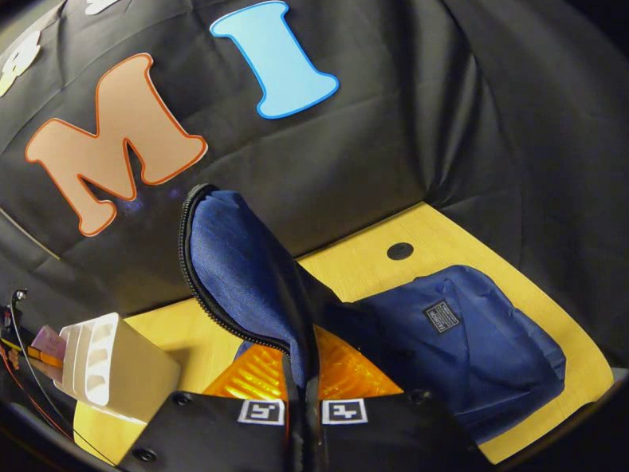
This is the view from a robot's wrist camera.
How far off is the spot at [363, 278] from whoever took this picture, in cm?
45.5 centimetres
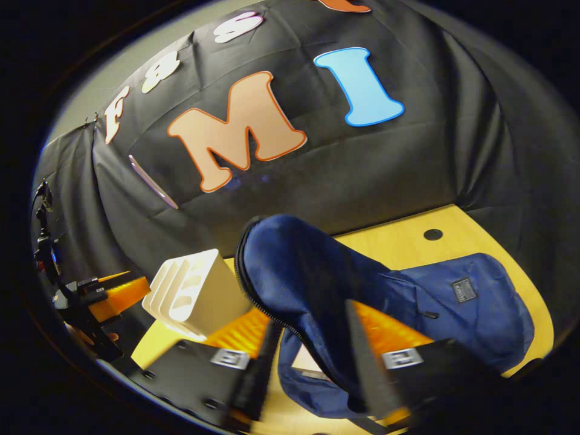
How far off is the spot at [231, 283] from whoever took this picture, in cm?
45.2 centimetres
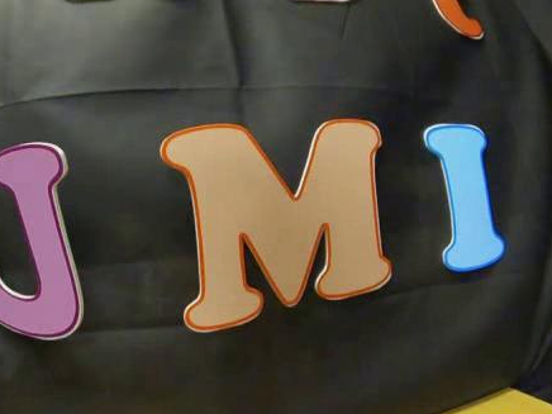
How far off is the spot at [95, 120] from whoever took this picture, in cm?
53.5 centimetres
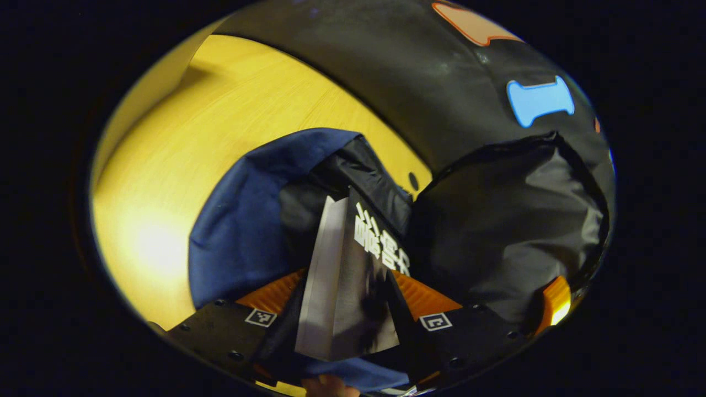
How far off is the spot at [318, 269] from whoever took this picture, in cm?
10.7 centimetres
